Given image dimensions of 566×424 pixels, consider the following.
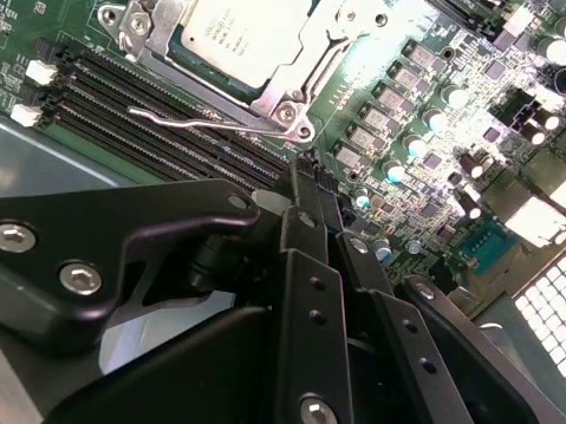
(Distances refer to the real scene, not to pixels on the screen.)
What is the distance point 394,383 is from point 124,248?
0.052m

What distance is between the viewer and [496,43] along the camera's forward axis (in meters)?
0.176

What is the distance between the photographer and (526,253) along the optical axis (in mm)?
219

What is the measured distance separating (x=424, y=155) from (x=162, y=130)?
0.120m

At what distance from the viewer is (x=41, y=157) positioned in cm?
20.4

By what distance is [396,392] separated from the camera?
0.080 m

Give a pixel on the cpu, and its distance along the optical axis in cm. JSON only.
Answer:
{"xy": [245, 17], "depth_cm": 18.0}

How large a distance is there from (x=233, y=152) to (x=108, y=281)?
14.8cm

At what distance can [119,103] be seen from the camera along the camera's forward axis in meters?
0.201

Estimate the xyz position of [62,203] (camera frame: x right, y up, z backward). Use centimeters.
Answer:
(-3.9, 0.1, -8.2)

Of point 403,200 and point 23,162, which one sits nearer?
point 23,162

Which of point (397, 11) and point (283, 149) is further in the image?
point (283, 149)

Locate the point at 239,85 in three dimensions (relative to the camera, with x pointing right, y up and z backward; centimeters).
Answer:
(-1.9, 5.4, -19.8)

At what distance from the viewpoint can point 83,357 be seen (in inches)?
2.76

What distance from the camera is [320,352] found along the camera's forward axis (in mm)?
75

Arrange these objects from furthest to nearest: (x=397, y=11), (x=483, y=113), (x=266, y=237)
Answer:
1. (x=483, y=113)
2. (x=397, y=11)
3. (x=266, y=237)

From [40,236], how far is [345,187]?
0.551 ft

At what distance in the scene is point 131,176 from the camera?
0.722ft
